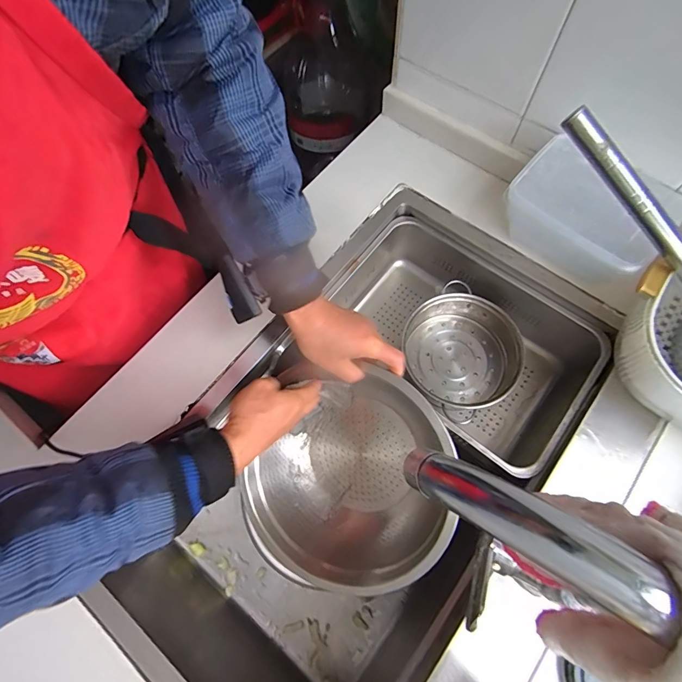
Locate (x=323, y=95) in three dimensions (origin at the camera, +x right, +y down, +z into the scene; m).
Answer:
(-0.046, -0.657, 1.056)

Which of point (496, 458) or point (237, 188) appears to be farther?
point (496, 458)

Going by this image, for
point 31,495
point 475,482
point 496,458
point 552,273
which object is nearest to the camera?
point 475,482

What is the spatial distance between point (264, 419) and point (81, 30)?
1.043 feet

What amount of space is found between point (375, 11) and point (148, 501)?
0.966m

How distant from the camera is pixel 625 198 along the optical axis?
401 millimetres

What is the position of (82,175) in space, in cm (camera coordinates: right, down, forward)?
(-14.8, -9.4, 22.5)

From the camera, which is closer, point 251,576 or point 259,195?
point 259,195

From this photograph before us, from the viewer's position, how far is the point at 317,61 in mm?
1009

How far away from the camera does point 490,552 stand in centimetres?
34.9

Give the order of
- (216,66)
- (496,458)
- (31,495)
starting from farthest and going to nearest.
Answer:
(496,458), (216,66), (31,495)

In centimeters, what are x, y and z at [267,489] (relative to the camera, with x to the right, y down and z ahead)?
(-10.3, 20.7, 55.1)

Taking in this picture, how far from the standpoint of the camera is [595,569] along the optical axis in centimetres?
13.3

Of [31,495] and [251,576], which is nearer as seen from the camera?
[31,495]

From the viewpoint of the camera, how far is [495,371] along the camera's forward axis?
0.609m

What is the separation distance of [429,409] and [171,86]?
1.246ft

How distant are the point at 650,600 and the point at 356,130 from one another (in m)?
1.159

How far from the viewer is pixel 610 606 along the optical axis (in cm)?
13.2

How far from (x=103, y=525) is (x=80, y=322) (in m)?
0.265

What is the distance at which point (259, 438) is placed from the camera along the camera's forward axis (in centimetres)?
40.4

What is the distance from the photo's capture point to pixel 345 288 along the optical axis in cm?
61.8

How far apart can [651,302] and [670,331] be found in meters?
0.105

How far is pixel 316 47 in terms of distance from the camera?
3.238 ft
